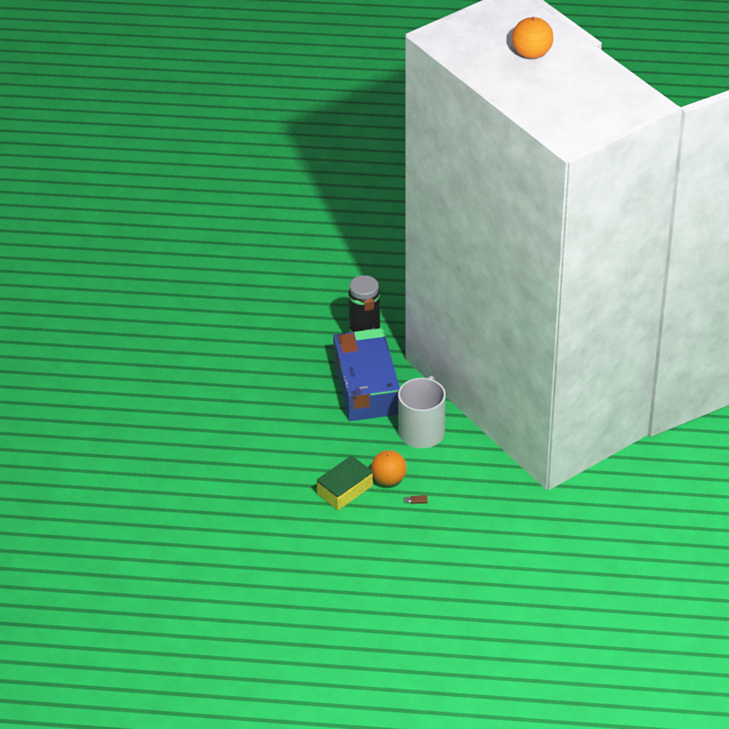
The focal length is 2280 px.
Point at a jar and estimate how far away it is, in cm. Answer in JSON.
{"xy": [364, 304], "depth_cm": 434.3}
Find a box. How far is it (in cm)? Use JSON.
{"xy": [366, 374], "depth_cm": 428.9}
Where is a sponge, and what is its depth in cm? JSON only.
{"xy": [345, 482], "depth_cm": 412.4}
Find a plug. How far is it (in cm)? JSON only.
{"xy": [416, 499], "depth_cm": 413.7}
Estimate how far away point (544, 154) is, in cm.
368.0
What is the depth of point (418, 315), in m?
4.29
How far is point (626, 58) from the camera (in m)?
5.12
